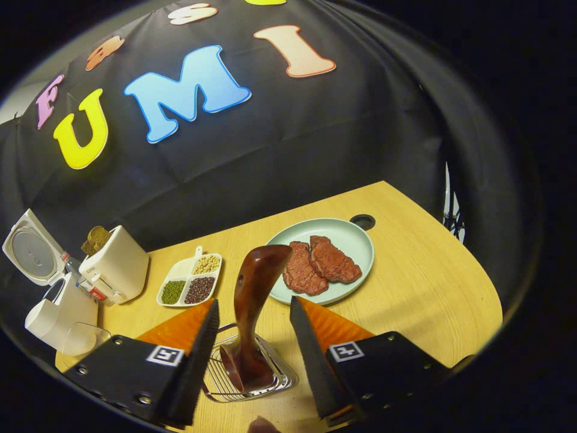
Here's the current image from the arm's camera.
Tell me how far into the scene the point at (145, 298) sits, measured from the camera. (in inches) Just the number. 13.7
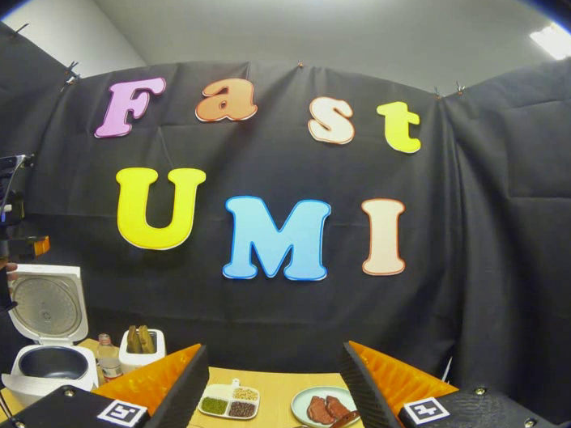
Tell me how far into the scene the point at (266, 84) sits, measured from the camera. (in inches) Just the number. 35.0
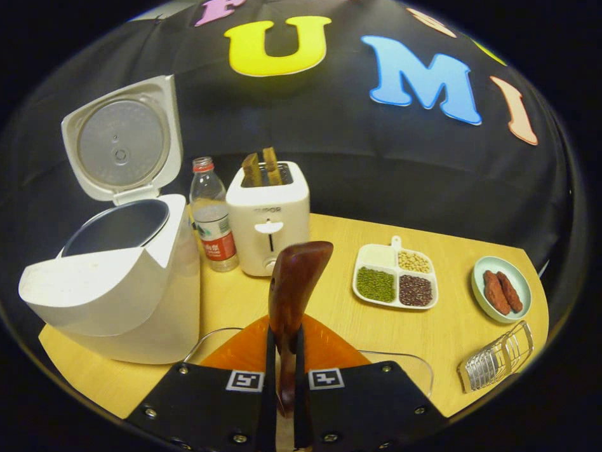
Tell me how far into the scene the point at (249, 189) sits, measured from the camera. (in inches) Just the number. 11.8
